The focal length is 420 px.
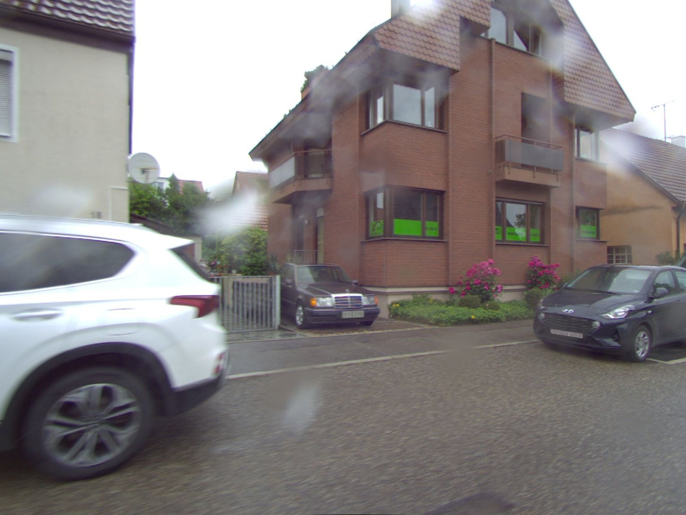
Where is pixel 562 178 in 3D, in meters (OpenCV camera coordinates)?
(7.62, -2.64, 14.32)

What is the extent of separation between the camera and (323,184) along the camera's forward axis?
14191 millimetres

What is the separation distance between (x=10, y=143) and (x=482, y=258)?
10.6m

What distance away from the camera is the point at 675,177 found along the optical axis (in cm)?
1941

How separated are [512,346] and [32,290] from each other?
6616mm

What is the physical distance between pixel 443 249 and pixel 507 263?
2.60 m

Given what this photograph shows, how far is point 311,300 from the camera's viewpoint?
8.77 metres

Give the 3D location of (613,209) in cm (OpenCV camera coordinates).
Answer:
(1270, -215, 1932)

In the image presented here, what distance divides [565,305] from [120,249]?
645cm

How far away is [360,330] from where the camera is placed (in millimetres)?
8576

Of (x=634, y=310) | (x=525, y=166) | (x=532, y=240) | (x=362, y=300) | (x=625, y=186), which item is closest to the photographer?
(x=634, y=310)

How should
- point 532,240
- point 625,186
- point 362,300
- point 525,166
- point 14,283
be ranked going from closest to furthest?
point 14,283, point 362,300, point 532,240, point 525,166, point 625,186

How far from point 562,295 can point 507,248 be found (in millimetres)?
6565

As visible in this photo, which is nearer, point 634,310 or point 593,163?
point 634,310

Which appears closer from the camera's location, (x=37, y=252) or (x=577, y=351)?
(x=37, y=252)

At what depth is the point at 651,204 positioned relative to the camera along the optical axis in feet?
58.6

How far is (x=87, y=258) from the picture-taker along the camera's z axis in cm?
300

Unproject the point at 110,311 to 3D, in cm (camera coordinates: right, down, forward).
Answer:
(-158, 36, 293)

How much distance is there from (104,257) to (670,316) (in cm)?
825

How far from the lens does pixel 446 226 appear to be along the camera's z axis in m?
11.9

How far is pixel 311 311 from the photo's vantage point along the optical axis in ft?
28.4

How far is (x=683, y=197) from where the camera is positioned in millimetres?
17191

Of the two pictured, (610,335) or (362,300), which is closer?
(610,335)
